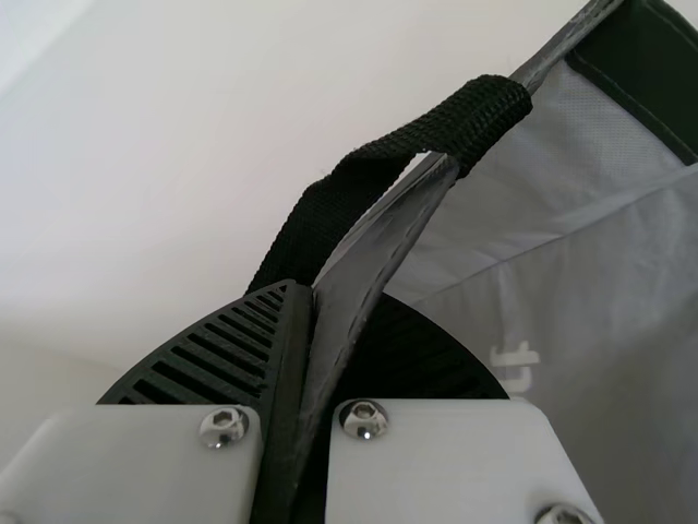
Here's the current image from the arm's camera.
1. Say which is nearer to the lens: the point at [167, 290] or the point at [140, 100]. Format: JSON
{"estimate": "point at [140, 100]"}
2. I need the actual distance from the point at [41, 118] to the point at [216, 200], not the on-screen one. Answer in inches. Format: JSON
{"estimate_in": 6.2}
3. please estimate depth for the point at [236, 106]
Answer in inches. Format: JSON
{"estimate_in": 14.0}
